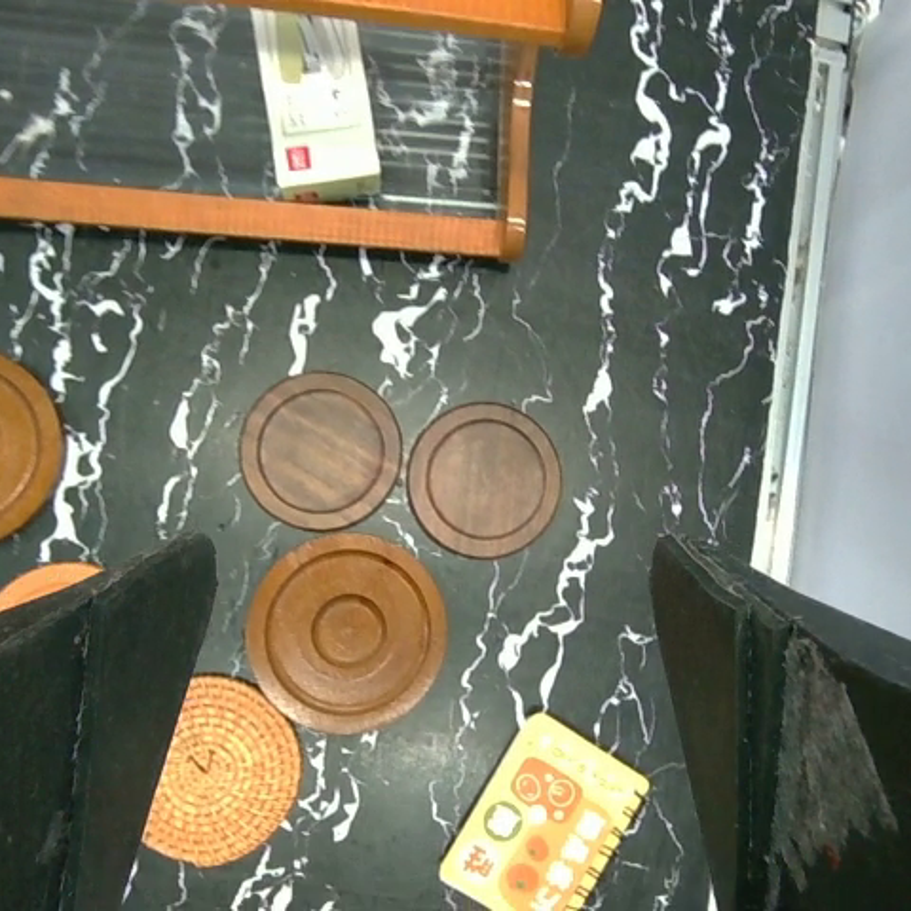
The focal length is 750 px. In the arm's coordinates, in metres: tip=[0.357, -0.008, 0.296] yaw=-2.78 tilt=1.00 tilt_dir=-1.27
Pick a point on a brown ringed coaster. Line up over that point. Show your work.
Brown ringed coaster: pixel (346, 621)
Spot straight below the gripper: (394, 550)
Offset right in the image: about -0.027 m
Offset up in the image: about -0.039 m
Image right, in the arm's axes = (cos(yaw), sin(yaw)) = (cos(-2.78), sin(-2.78)) = (-0.935, -0.354)
Image up, in the arm's axes = (-sin(yaw), cos(yaw)) = (0.354, -0.935)
Move = offset right * image right + offset up * image up = -0.027 * (-0.935, -0.354) + (-0.039) * (0.354, -0.935) = (0.011, 0.046) m
New position = tip + move = (0.357, -0.008) + (0.011, 0.046) = (0.368, 0.038) m
Distance to move = sqrt(0.011^2 + 0.046^2) = 0.047 m
Already lined up (within 0.02 m)? 0.047 >= 0.02, so no
